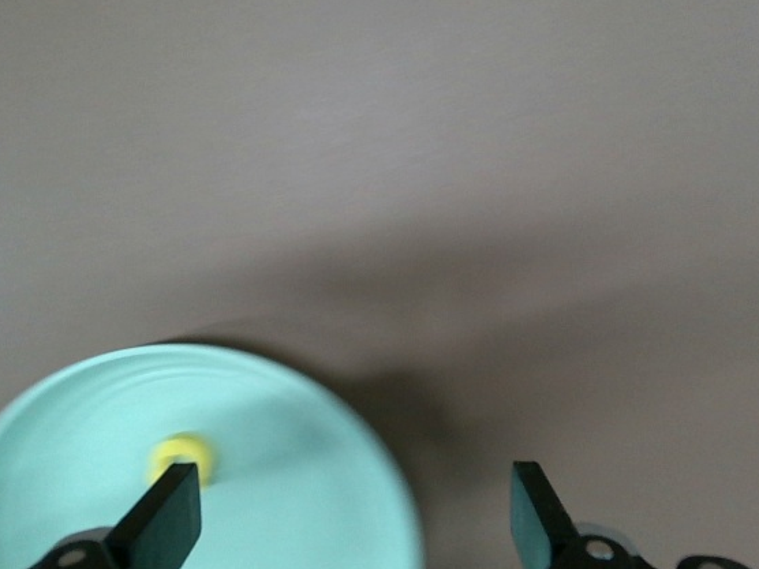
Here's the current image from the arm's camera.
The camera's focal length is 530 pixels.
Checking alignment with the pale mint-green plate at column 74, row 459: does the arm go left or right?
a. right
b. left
b.
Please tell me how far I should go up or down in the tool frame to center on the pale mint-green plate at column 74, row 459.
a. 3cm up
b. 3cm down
b.
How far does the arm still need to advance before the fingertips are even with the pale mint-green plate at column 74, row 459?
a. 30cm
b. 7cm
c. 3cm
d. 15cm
b.
